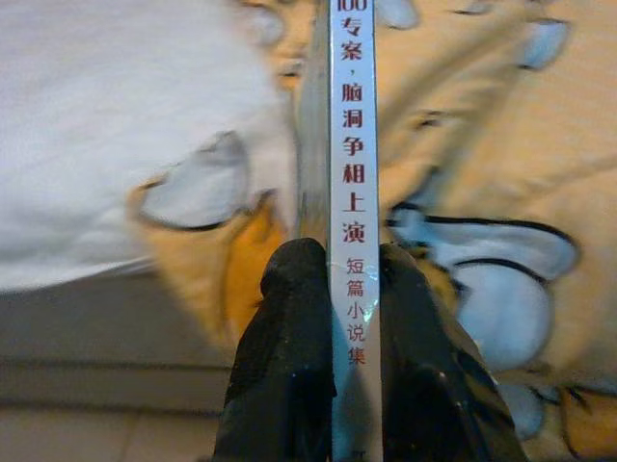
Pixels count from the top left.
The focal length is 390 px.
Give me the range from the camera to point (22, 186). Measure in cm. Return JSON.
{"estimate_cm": 46.2}

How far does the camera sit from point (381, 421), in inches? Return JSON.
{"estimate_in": 2.8}

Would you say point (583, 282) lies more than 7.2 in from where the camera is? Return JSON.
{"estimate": true}

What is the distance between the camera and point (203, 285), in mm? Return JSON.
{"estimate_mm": 373}

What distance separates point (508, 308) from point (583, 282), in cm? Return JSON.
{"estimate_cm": 6.3}

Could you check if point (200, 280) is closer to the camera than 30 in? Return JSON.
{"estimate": true}

